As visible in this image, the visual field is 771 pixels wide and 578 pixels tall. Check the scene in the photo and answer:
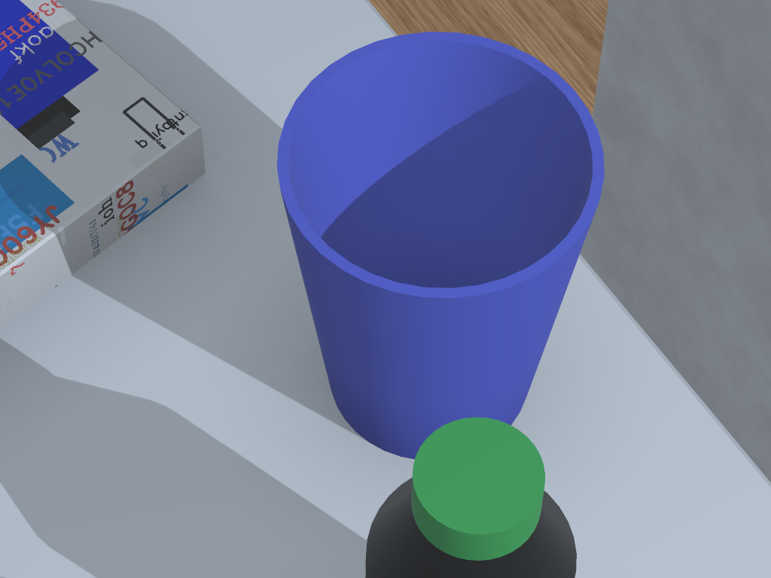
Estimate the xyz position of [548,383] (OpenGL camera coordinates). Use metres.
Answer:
(0.048, -0.028, -0.713)

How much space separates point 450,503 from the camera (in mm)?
543

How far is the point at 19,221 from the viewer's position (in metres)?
0.71

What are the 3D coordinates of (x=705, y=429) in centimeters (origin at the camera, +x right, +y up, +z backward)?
(9.3, -4.1, -70.6)

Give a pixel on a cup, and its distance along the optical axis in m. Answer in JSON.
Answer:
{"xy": [436, 210], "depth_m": 0.698}

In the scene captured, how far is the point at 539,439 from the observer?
703 mm

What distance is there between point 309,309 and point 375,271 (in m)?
0.03

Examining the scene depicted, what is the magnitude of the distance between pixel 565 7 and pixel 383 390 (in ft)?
4.14

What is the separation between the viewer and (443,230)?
2.312 feet

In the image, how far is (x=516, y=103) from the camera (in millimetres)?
654

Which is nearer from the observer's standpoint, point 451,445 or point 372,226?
point 451,445

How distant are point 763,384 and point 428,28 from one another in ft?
1.71

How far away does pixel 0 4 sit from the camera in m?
0.75

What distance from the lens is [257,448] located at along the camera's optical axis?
2.298 ft

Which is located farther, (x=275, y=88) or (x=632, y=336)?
(x=275, y=88)

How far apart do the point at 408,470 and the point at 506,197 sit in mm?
84

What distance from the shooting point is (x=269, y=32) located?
783mm

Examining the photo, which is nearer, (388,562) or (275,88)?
(388,562)
